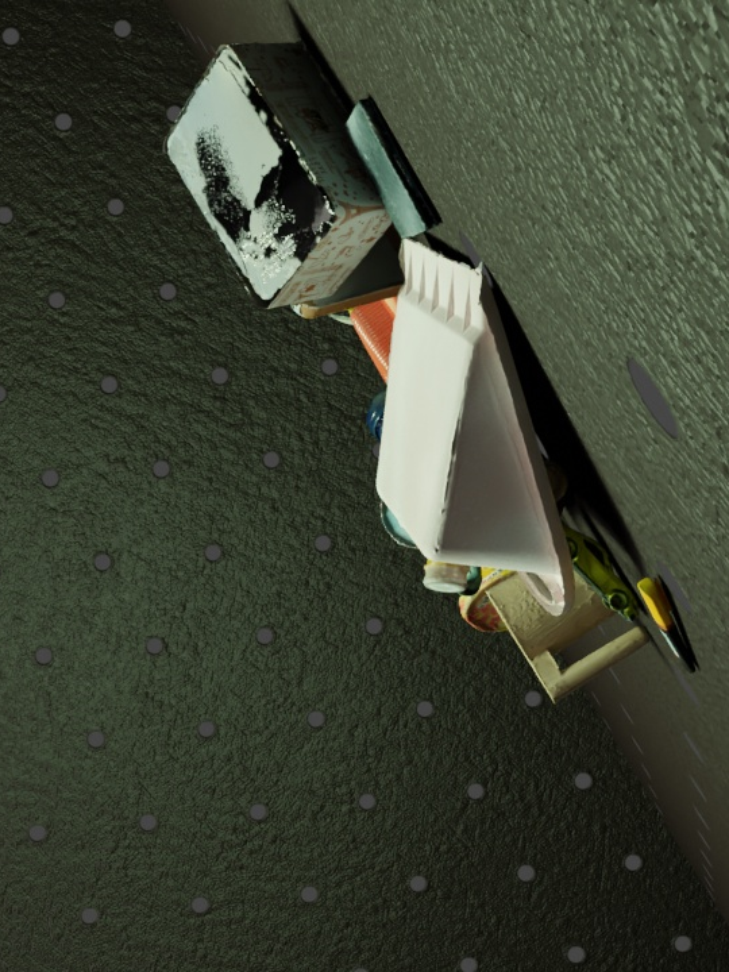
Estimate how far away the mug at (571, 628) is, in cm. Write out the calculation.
Edges: (509, 575), (580, 687)
True span ≈ 12.0 cm
Span in the image = √((580 - 509)² + (687 - 575)²) = 133 px
Focal length ≈ 1240 px
Depth = focal length · true span / span in the image = 1240 · 12.0 / 133 = 111.9 cm
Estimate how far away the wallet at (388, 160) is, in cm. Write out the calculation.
Edges: (352, 108), (425, 233)
True span ≈ 10.4 cm
Span in the image = √((425 - 352)² + (233 - 108)²) = 145 px
Depth = focal length · true span / span in the image = 1240 · 10.4 / 145 = 88.9 cm
